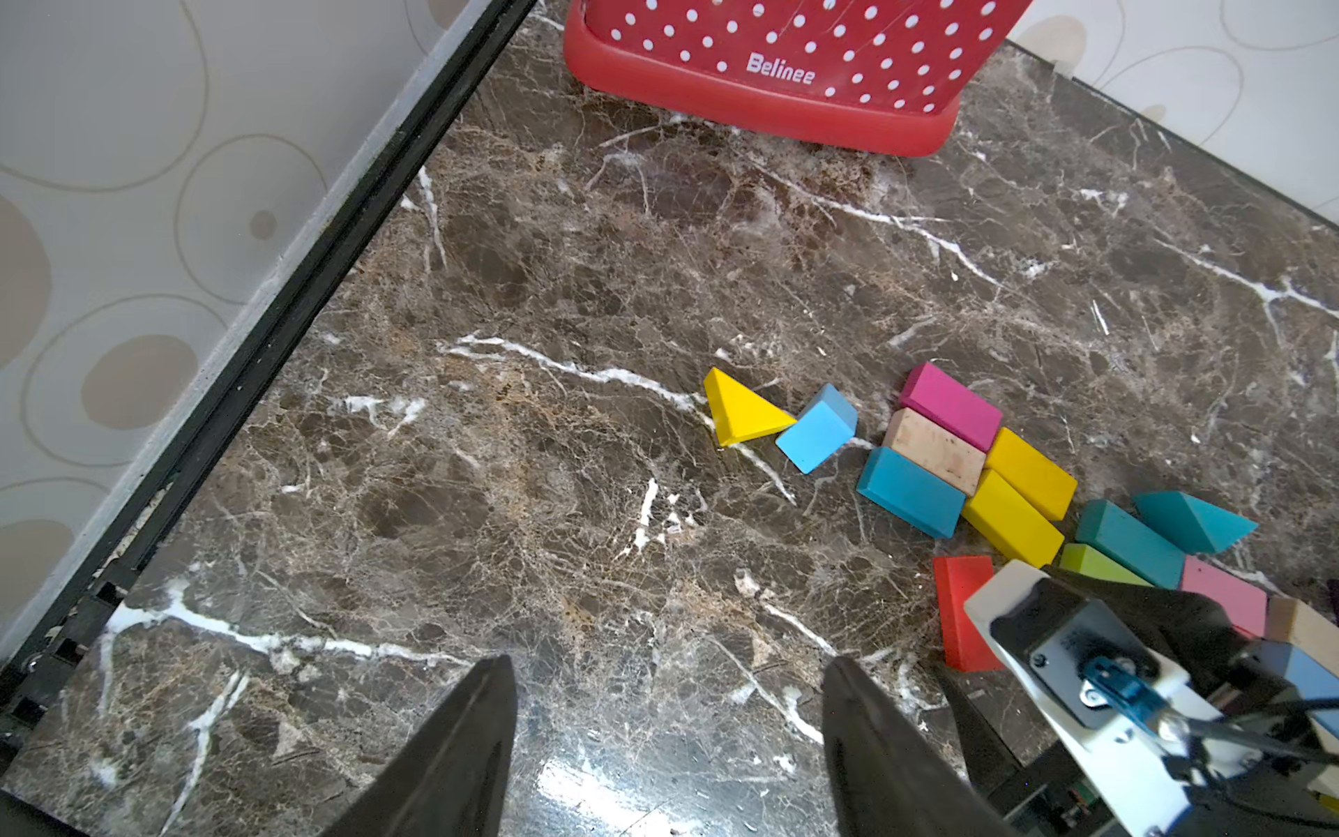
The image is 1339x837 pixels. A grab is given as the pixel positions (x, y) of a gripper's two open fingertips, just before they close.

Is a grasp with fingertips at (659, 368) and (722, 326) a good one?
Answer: No

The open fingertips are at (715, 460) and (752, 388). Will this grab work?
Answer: Yes

